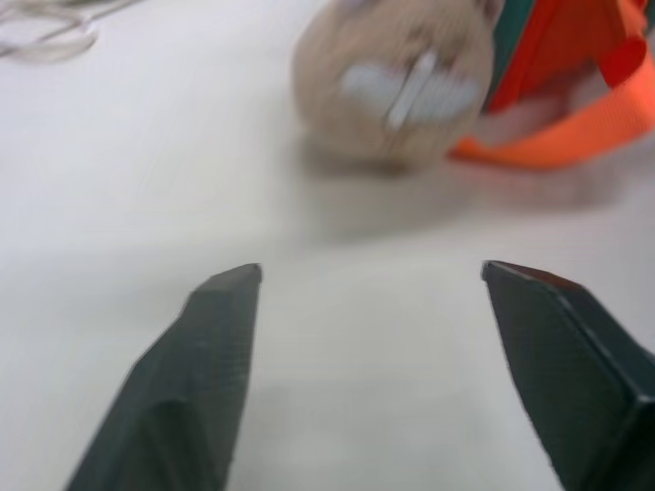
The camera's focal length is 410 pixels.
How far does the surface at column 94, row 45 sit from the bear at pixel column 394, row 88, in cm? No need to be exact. roughly 29 cm
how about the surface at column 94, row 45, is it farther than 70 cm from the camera nope
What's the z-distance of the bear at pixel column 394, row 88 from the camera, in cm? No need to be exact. roughly 16 cm
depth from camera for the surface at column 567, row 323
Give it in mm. roughly 67 mm
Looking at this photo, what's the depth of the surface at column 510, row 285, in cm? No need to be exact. roughly 9 cm
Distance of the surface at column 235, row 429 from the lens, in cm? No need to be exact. roughly 8 cm
